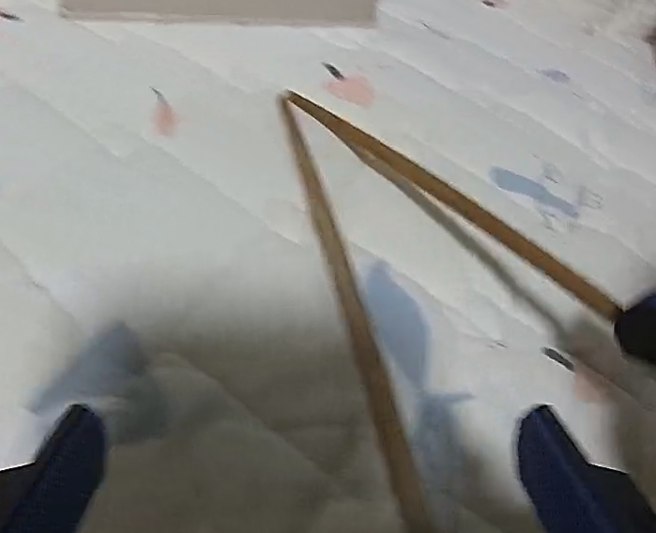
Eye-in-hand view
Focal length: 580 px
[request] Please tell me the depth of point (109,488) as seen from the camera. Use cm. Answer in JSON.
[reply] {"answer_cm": 13.4}
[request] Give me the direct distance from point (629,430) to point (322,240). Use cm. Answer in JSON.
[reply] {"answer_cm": 13.0}
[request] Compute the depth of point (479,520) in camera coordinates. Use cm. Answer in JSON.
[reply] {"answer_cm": 14.9}
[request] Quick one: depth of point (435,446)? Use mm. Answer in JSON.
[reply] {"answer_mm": 162}
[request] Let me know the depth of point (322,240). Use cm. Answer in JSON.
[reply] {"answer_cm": 20.6}
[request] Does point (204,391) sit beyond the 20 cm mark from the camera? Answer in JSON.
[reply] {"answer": false}
